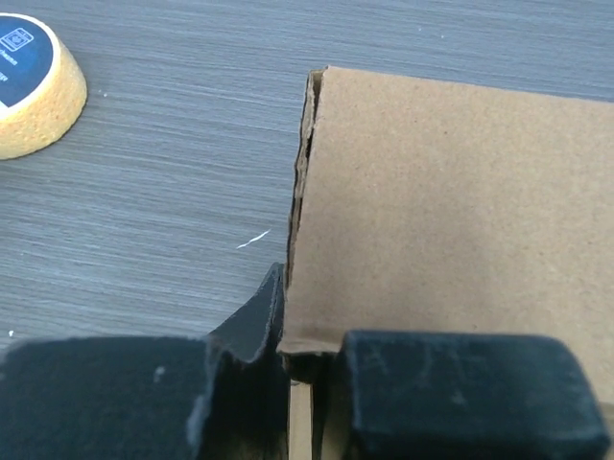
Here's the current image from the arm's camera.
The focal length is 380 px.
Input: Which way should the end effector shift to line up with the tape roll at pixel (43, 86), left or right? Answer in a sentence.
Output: To grasp the tape roll at pixel (43, 86), the jaws have to slide left.
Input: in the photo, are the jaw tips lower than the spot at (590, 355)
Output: No.
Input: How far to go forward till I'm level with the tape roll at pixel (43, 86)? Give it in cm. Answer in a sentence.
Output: The along-axis distance from the fingertips to the tape roll at pixel (43, 86) works out to 15.6 centimeters.
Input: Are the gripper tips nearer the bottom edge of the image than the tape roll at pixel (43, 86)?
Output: Yes.
